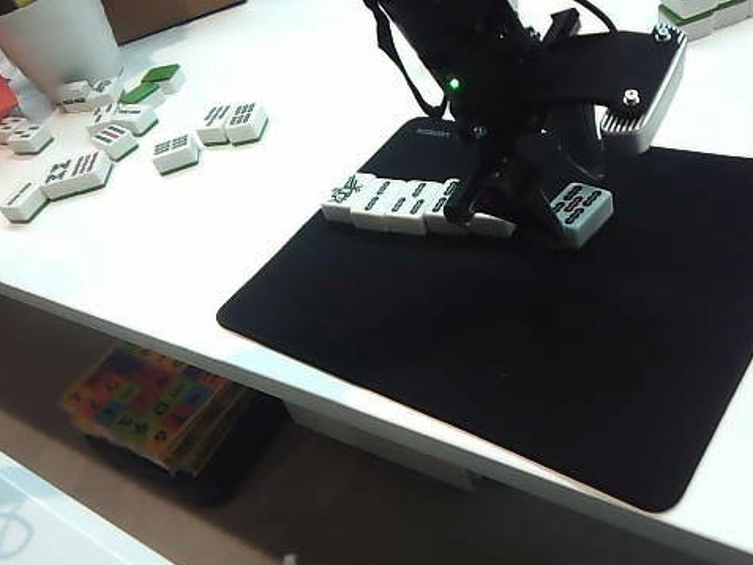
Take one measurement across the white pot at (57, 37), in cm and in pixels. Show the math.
Actual size ≈ 13.3 cm
Edge pixels: (15, 64), (107, 18)
Apparent size = √((107 − 15)² + (64 − 18)²) = 103 px
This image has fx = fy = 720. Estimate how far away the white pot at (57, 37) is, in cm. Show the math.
Distance from the camera = focal length × actual size / apparent size = 720 × 13.3 / 103 = 93.0 cm
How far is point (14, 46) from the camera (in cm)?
91.9
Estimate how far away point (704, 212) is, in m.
0.491
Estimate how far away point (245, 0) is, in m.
1.062
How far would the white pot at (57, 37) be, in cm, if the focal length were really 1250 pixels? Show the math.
Distance from the camera = focal length × actual size / apparent size = 1250 × 13.3 / 103 = 161.4 cm
